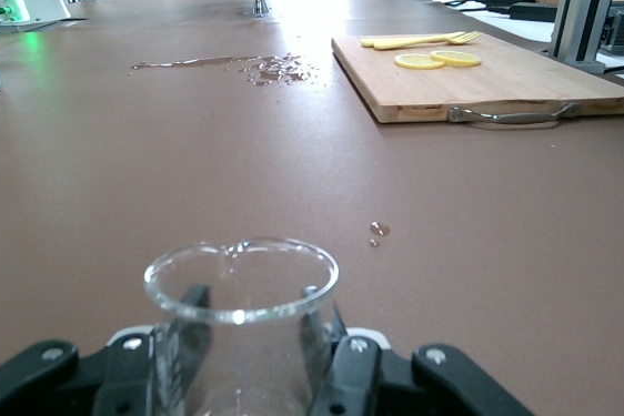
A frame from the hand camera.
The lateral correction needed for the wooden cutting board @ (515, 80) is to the right.
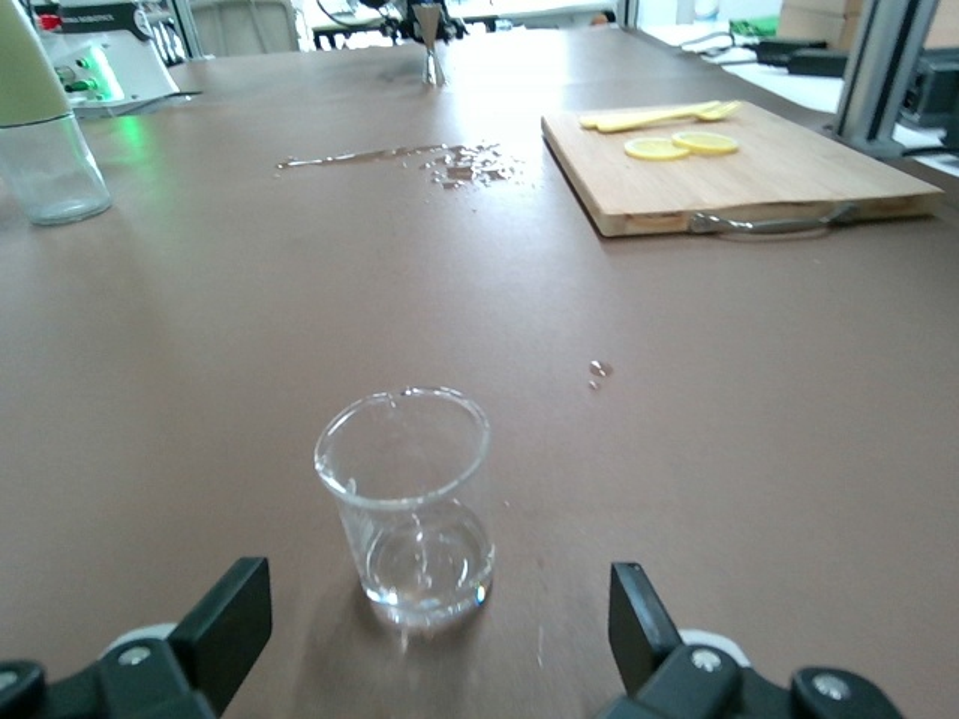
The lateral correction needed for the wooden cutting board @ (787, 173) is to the right.
